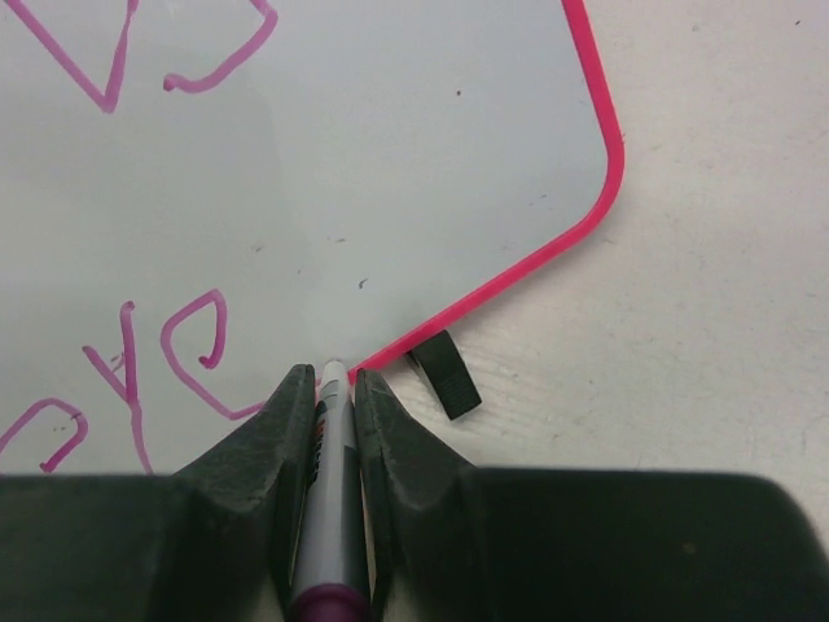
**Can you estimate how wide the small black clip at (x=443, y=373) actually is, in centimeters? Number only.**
1.4

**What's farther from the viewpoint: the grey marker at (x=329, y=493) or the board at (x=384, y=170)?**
board

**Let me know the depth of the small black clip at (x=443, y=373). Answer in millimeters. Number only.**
186

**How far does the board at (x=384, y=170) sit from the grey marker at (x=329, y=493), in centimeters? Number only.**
10.8

